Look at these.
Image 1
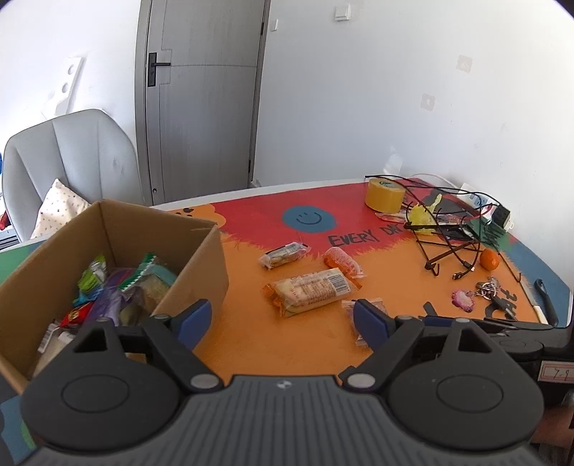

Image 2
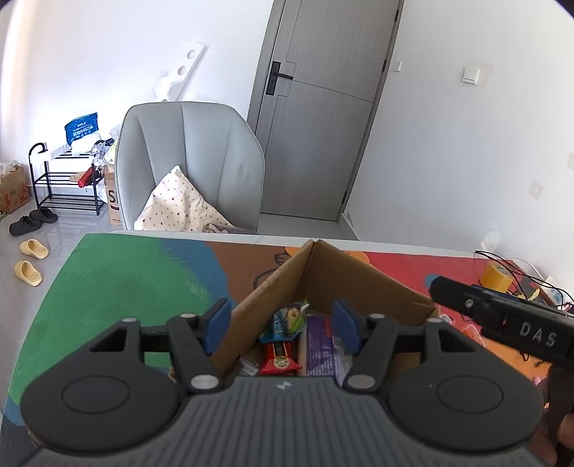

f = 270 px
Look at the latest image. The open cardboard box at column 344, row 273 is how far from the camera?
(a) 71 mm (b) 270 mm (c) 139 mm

(b) 270 mm

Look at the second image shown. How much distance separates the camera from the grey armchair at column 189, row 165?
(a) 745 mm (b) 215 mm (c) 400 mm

(a) 745 mm

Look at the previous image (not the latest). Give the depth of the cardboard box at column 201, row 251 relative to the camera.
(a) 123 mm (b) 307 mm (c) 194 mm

(c) 194 mm

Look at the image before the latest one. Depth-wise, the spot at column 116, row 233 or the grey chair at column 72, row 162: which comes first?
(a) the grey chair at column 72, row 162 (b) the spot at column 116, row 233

(b) the spot at column 116, row 233

